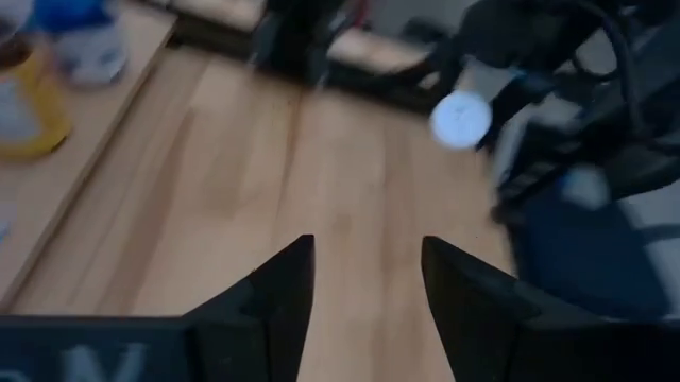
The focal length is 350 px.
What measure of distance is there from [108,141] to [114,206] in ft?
0.284

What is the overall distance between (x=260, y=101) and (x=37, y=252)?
0.313m

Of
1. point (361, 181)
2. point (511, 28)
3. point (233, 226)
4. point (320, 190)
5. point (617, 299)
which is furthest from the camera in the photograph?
point (617, 299)

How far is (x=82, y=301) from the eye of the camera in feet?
0.985

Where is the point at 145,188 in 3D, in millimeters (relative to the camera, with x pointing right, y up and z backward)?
(-215, 7, -373)

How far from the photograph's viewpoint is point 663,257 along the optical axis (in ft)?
3.654

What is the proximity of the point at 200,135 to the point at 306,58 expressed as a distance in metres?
0.202

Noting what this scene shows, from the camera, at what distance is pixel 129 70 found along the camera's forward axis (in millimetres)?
396

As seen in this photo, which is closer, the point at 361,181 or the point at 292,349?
the point at 292,349

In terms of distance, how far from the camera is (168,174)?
391 mm

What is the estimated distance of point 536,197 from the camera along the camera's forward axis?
76.1 centimetres

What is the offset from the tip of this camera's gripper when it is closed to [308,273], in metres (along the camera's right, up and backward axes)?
(-0.019, -0.002, 0.020)

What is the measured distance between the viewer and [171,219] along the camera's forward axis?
1.196ft

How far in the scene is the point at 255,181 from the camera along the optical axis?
422 millimetres

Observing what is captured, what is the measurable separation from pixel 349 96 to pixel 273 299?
1.749 ft

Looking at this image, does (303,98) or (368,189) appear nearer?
(368,189)

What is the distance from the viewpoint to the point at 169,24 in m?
0.456

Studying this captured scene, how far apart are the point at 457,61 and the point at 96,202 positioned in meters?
0.391

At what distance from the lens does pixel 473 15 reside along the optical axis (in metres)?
0.274

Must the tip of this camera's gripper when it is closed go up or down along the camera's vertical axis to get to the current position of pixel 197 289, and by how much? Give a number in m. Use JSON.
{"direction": "down", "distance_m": 0.074}

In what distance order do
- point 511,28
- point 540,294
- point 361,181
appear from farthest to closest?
point 361,181 > point 511,28 > point 540,294

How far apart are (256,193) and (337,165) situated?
123 mm

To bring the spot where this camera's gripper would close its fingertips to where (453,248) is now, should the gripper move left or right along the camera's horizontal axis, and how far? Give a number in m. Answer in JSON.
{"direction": "right", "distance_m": 0.020}

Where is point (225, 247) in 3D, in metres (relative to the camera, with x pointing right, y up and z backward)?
(-0.124, -0.057, -0.367)

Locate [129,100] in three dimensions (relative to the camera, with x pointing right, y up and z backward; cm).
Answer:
(-23.9, 10.6, -38.3)

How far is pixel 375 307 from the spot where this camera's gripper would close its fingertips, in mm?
298
